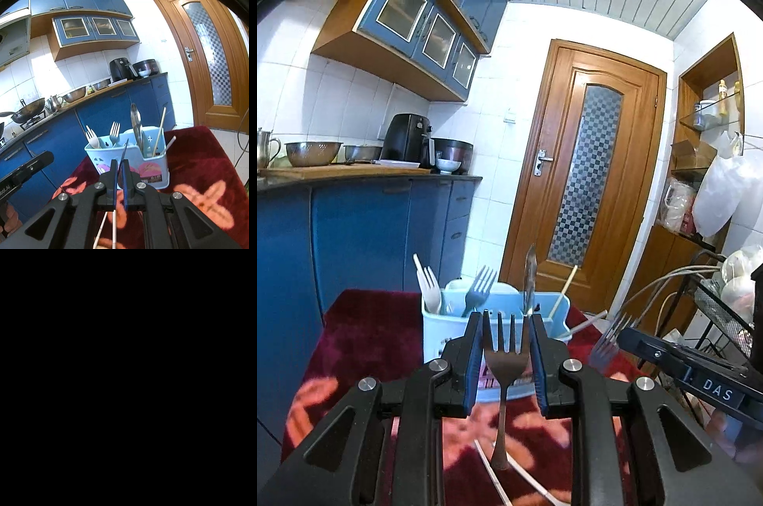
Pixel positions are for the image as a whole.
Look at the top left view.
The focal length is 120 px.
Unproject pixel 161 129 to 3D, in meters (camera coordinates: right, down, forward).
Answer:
(0.083, 0.011, 0.253)

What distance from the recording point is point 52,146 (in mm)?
604

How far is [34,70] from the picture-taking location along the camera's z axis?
2.746 feet

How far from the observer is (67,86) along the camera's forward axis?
3.621ft

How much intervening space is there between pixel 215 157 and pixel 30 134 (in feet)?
2.80

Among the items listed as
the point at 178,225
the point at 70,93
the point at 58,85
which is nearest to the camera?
the point at 178,225

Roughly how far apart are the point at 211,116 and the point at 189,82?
0.51 meters

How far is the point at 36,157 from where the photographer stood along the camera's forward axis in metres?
0.12

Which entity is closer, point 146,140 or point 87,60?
point 146,140

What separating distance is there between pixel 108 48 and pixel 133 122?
146.4 cm

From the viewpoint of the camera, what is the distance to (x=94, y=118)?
79.6cm

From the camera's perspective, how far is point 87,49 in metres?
1.08

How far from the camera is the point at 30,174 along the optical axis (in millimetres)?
99

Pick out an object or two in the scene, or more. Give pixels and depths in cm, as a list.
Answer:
- metal utensil [136, 122]: 27.2 cm
- white plastic fork [92, 139]: 31.2 cm
- pale blue utensil box [149, 166]: 23.7 cm
- wok [29, 112]: 60.7 cm
- grey fork [114, 132]: 30.1 cm
- deep red cloth [204, 153]: 30.5 cm

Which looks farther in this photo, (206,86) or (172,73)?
(172,73)

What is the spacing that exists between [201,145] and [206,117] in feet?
4.01

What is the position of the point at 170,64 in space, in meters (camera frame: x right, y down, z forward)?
(0.599, -0.793, 1.300)

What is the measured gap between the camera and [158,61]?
139.4cm
